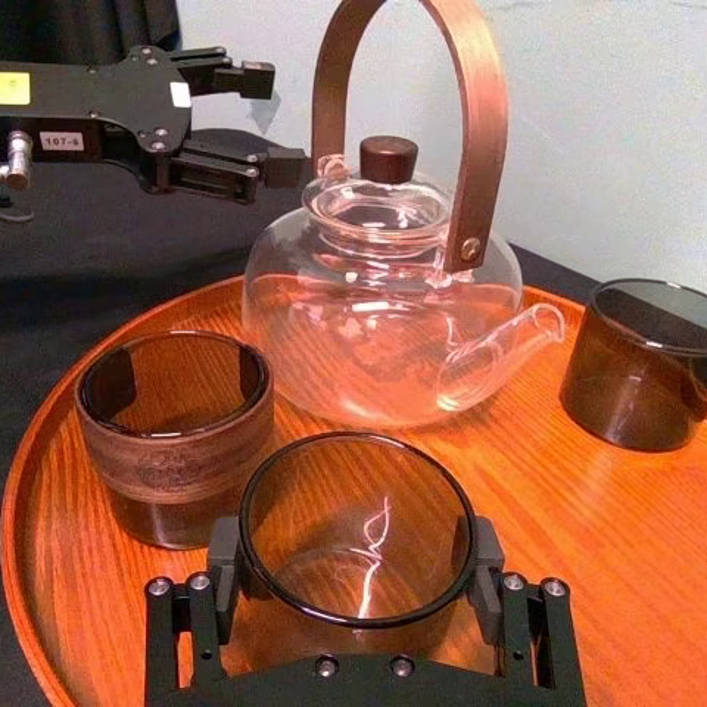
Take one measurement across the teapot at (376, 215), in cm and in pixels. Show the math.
Real size: about 19.0 cm
Opposite edges: (329, 27), (429, 421)
Apparent size = sqrt((429 - 329)^2 + (421 - 27)^2) = 406 px
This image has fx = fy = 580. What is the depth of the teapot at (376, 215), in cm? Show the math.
Distance from the camera = focal length * real size / apparent size = 580 * 19.0 / 406 = 27.1 cm
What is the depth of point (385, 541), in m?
0.20
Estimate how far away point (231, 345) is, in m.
0.24
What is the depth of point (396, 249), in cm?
24.9
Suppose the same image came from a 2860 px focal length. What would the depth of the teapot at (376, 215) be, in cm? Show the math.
Distance from the camera = focal length * real size / apparent size = 2860 * 19.0 / 406 = 133.8 cm
